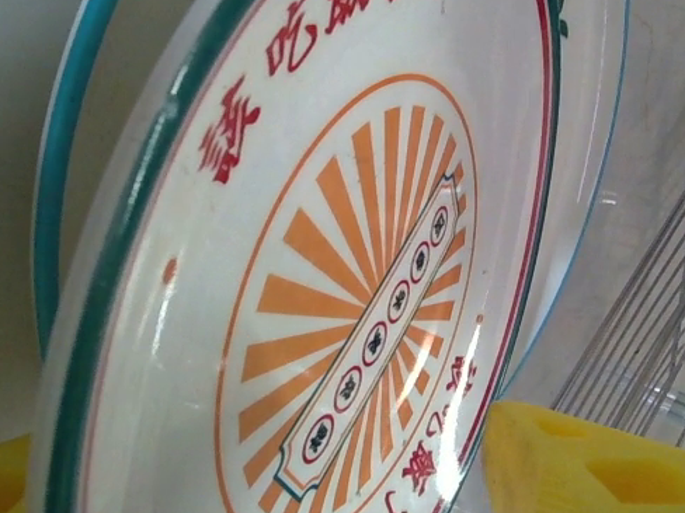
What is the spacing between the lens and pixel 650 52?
27.4 centimetres

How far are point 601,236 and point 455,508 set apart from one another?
0.165m

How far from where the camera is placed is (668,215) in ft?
1.304

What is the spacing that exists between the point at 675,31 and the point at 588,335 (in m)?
0.182

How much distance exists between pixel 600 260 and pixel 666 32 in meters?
0.124

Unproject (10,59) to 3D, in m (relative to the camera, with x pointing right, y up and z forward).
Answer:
(-0.049, 0.029, 0.077)

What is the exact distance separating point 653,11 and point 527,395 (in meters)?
0.202

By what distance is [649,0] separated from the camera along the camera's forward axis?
25.0cm

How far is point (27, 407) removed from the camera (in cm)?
9.8

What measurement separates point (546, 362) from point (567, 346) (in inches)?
1.08

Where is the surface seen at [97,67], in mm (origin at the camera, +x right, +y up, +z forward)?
(-40, 31, 86)

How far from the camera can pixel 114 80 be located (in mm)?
89

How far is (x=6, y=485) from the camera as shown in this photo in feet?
0.230

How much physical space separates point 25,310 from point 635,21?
0.265 m

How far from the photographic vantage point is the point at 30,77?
0.079 meters

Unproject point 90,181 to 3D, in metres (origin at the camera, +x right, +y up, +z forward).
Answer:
(-0.043, 0.013, 0.092)

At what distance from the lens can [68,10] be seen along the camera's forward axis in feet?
0.262

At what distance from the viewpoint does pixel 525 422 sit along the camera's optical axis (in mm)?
84

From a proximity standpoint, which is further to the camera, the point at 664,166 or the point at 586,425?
the point at 664,166
